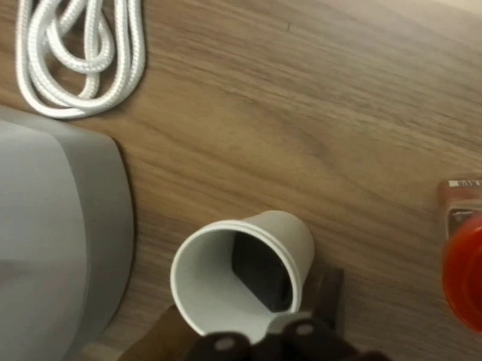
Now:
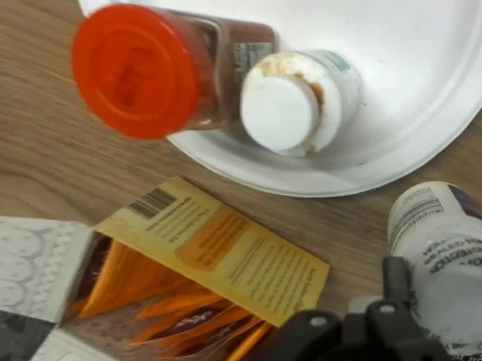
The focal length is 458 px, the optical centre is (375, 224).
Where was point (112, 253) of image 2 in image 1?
out of view
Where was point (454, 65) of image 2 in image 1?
out of view
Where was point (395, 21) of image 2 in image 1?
out of view
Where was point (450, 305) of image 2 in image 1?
out of view
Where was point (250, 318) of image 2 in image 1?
out of view
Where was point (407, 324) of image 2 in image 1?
on the gripper
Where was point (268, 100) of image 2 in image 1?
out of view
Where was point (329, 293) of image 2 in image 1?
out of view
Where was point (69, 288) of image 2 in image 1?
out of view
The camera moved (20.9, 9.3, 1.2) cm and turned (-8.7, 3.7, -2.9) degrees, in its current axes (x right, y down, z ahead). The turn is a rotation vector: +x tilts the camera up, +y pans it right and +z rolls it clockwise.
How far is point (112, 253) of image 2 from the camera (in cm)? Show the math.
In image 1: out of view, so can't triangulate
Depth by eye ≈ 22.6 cm
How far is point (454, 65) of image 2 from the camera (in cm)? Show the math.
In image 1: out of view, so can't triangulate
Depth by eye ≈ 23.7 cm
